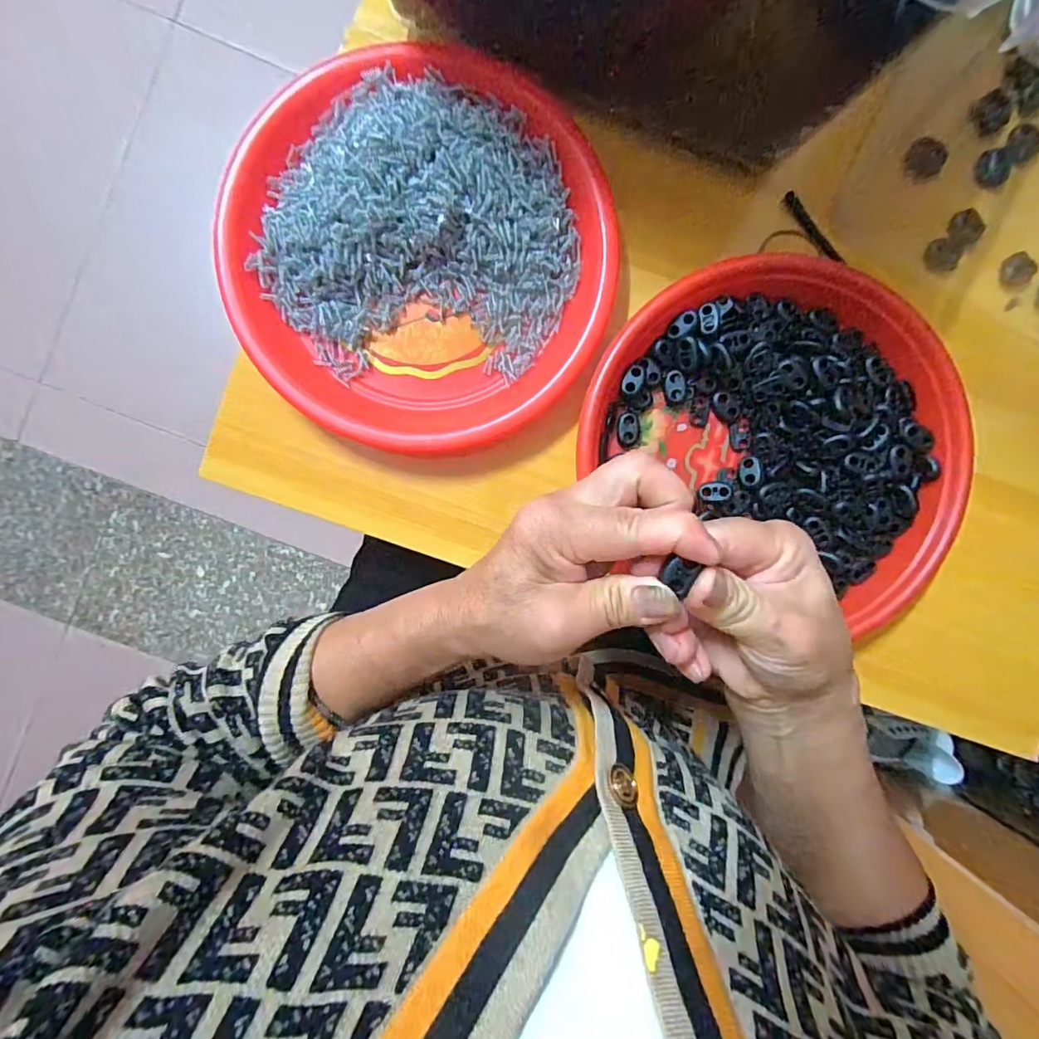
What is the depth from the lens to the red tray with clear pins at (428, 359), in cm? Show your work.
Edge pixels: (415, 44), (415, 454)
Real span across the line of sight ≈ 24.4 cm
Span in the image = 454 - 44 = 410 px
Focal length ≈ 500 px
Distance from the camera = focal length · real span / span in the image = 500 · 24.4 / 410 = 29.8 cm
